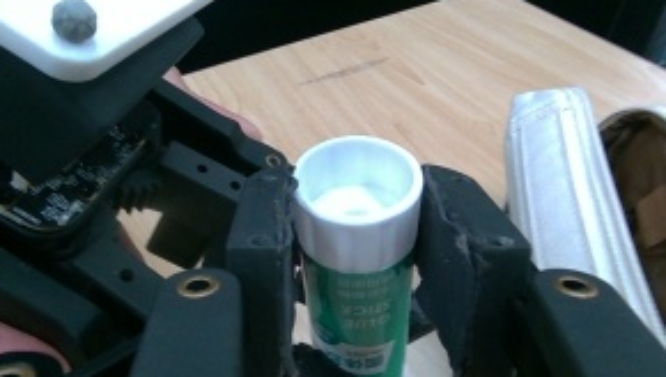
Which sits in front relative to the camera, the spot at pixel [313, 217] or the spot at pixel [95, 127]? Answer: spot at pixel [95, 127]
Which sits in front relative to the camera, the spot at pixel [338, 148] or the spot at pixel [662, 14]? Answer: spot at pixel [338, 148]
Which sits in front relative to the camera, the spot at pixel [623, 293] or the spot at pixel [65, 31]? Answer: spot at pixel [65, 31]
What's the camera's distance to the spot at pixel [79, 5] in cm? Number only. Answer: 6.2
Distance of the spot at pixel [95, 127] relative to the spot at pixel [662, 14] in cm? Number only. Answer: 147.0
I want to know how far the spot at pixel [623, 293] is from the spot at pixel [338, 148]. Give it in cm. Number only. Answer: 10.0
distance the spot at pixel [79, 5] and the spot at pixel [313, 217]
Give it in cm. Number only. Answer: 5.9
